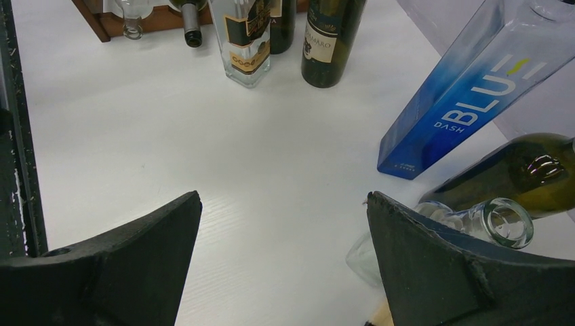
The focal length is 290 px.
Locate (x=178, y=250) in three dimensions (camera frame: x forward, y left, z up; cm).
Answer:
(11.8, 4.4, -3.5)

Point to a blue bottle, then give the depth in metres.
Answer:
(461, 95), 0.263 metres

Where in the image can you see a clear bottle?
(488, 221)

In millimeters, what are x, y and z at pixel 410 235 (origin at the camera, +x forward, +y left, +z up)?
(98, -42, -24)

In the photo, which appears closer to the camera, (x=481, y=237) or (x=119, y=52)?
(x=481, y=237)

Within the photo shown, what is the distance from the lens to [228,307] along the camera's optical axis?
1.210ft

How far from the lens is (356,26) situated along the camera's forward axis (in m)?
0.395

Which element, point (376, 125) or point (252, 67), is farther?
point (376, 125)

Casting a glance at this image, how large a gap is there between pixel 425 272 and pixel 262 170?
1.195 feet

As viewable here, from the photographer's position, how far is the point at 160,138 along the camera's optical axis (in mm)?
455

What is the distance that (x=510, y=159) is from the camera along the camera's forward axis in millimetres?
262

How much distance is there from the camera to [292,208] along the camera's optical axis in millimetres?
422

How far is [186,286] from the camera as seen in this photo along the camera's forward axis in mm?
376

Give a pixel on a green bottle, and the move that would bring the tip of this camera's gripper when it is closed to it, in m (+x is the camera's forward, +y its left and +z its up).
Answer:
(522, 169), offset (0.103, -0.207, 0.012)

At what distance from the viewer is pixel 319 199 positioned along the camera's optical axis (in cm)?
43.0

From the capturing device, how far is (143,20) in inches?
20.20

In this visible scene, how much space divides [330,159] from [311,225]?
10.6cm

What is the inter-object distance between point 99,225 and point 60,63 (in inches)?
12.09

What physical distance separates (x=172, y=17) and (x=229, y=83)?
164 millimetres
